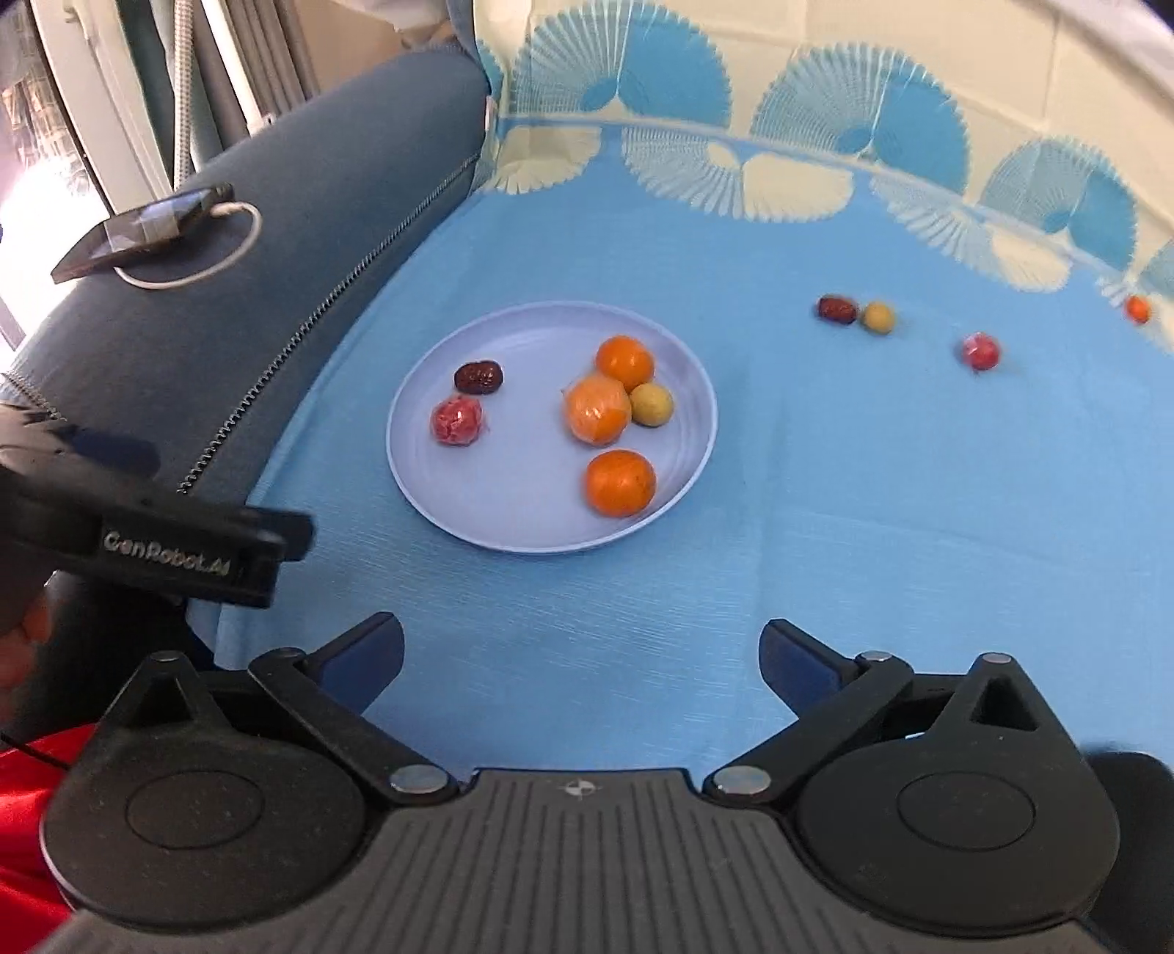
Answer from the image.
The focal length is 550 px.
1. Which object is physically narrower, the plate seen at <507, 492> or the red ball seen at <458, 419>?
the red ball
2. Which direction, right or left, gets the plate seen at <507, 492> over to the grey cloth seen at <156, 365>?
left
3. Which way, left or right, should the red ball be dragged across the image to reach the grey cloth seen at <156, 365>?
left
